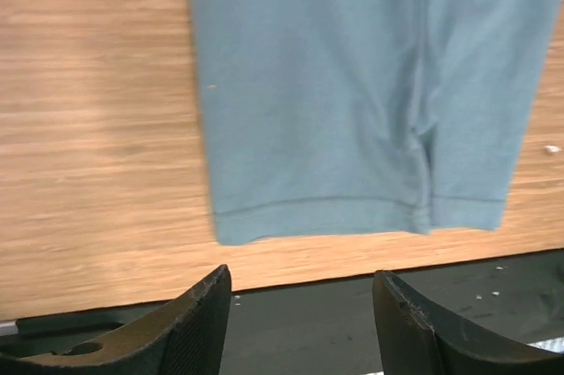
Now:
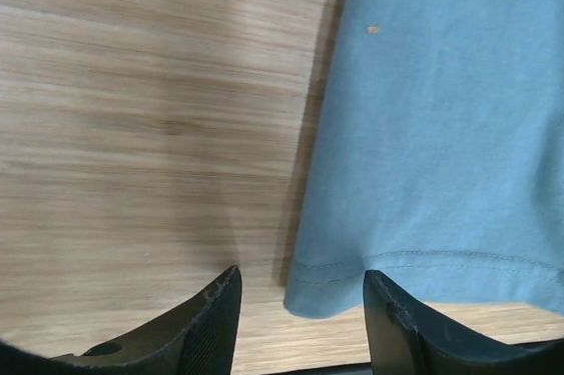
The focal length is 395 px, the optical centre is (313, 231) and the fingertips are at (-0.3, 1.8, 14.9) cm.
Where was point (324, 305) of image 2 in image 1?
[235, 237]
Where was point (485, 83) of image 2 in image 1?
[295, 96]
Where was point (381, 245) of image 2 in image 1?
[262, 198]
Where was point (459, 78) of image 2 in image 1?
[277, 97]
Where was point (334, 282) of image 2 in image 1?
[236, 221]
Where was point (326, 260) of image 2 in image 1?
[231, 210]
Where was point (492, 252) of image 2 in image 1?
[346, 195]
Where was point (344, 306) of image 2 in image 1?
[247, 237]
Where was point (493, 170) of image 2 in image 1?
[324, 144]
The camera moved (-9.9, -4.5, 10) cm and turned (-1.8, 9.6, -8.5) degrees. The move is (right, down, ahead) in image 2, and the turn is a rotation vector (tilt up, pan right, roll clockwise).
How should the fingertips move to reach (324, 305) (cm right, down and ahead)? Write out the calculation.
In image 1: (235, 237)
Lens distortion: small
Without the rotation = (235, 237) rotated by (1.8, -9.6, 8.5) degrees = (164, 207)
Disparity in x = 164 − 324 = -160 px
Pixels from centre = 164 − 313 = -149 px
Depth = (focal length × move right − pixels from centre × move ahead) / disparity = (395 × (-9.9) − (-149) × 10) / (-160) = (-3910.5 − (-1490)) / (-160) = -2420.5 / (-160) = 15.1 cm
Right of the camera = (x − centre x) × depth / focal length = (324 − 313) × 15.1 / 395 = 0.4 cm
Down from the camera = (y − centre y) × depth / focal length = (305 − 231) × 15.1 / 395 = 2.8 cm
From the fingertips = (right, down, depth) − fingertips = (0.4, 2.8, 15.1) − (-0.3, 1.8, 14.9) = (0.7, 1.0, 0.2) cm
If I closed now, would that point be between the fingertips? yes
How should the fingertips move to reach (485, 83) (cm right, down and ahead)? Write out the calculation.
In image 1: (295, 96)
Lens distortion: small
Without the rotation = (295, 96) rotated by (1.8, -9.6, 8.5) degrees = (249, 73)
Disparity in x = 249 − 485 = -236 px
Pixels from centre = 249 − 313 = -64 px
Depth = (focal length × move right − pixels from centre × move ahead) / disparity = (395 × (-9.9) − (-64) × 10) / (-236) = (-3910.5 − (-640)) / (-236) = -3270.5 / (-236) = 13.9 cm
Right of the camera = (x − centre x) × depth / focal length = (485 − 313) × 13.9 / 395 = 6.1 cm
Down from the camera = (y − centre y) × depth / focal length = (83 − 231) × 13.9 / 395 = -5.2 cm
From the fingertips = (right, down, depth) − fingertips = (6.1, -5.2, 13.9) − (-0.3, 1.8, 14.9) = (6.4, -7.0, -1.0) cm
If I closed now, would that point be between the fingertips? no
